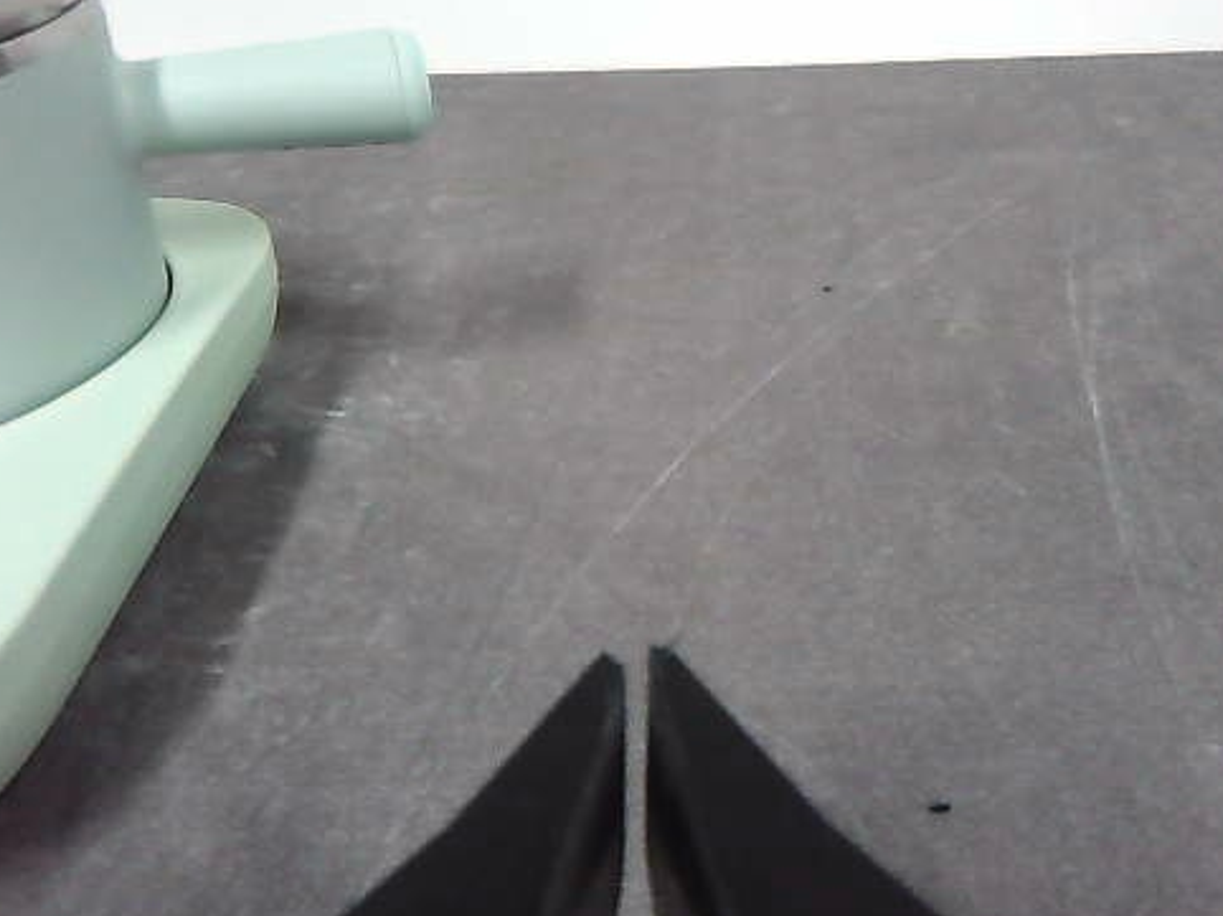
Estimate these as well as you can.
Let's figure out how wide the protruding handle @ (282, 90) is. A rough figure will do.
My estimate is 28 millimeters.
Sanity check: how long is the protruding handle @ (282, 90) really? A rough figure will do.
close to 80 millimeters
